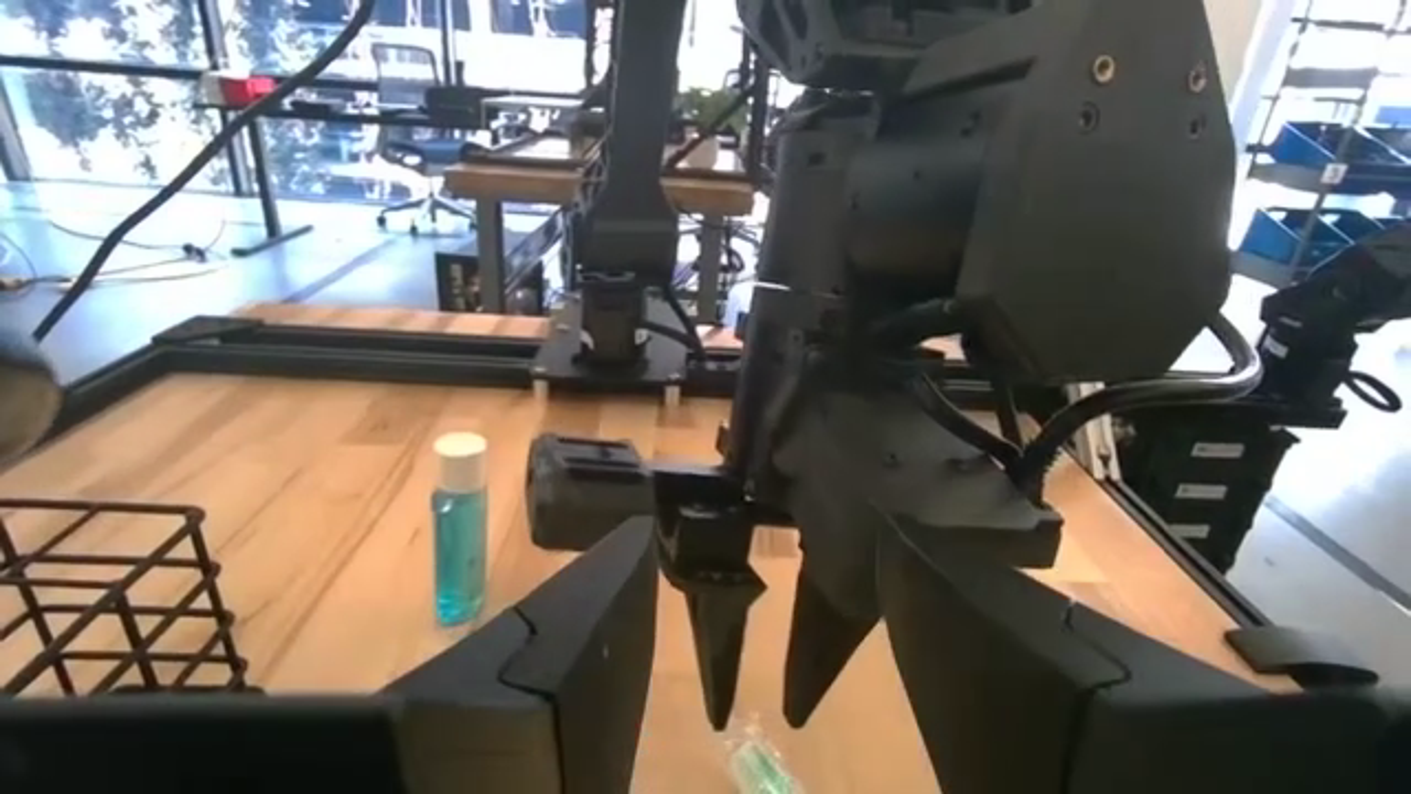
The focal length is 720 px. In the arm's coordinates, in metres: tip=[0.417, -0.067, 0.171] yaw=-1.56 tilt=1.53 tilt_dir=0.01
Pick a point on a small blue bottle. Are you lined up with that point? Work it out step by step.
Small blue bottle: pixel (457, 499)
Going straight down, the gripper lands: below the picture
Gap right in the picture ~ -0.115 m
Gap up in the picture ~ 0.182 m
Picture right, in the arm's axes = (cos(yaw), sin(yaw)) = (cos(-1.56), sin(-1.56)) = (0.011, -1.000)
Picture up, in the arm's axes = (-sin(yaw), cos(yaw)) = (1.000, 0.011)
Move = gap right * picture right + gap up * picture up = -0.115 * (0.011, -1.000) + 0.182 * (1.000, 0.011) = (0.181, 0.117) m
Target = tip + move = (0.417, -0.067) + (0.181, 0.117) = (0.598, 0.050) m
Length of the move = sqrt(0.181**2 + 0.117**2) = 0.216 m
Lined up (within 0.02 m)? 0.216 >= 0.02, so no
